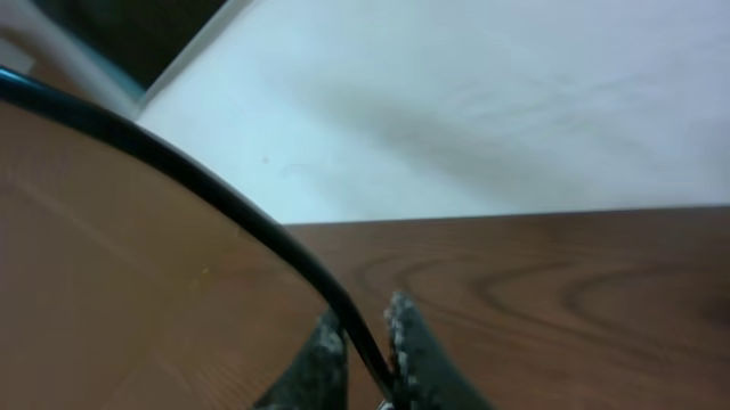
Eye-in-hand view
What's the depth to the spot at column 517, row 27?
[A] 62 centimeters
[B] 29 centimeters
B
What is the depth separation between the spot at column 546, row 335 and the spot at column 199, row 114, the farther of the two?
[A] 70 centimeters
[B] 32 centimeters
[C] 47 centimeters
[D] 103 centimeters
B
How distant is the spot at column 322, row 164 from the spot at column 356, row 257?
[A] 15 centimeters
[B] 24 centimeters
[C] 6 centimeters
[D] 10 centimeters
A
Is the spot at column 447, row 67 located more distant from the camera compared to the spot at column 322, row 164?
[A] Yes
[B] No
B
The spot at column 546, row 335 and the spot at column 517, row 27: distance?
[A] 26 centimeters
[B] 52 centimeters
A
Estimate the real-world distance between the spot at column 447, row 67 and the spot at column 118, row 247.
[A] 381 centimeters
[B] 835 centimeters
[C] 174 centimeters
[D] 80 centimeters
D
Between the spot at column 356, row 257 and the spot at column 118, row 247, what's closest to the camera?
[A] the spot at column 118, row 247
[B] the spot at column 356, row 257
B
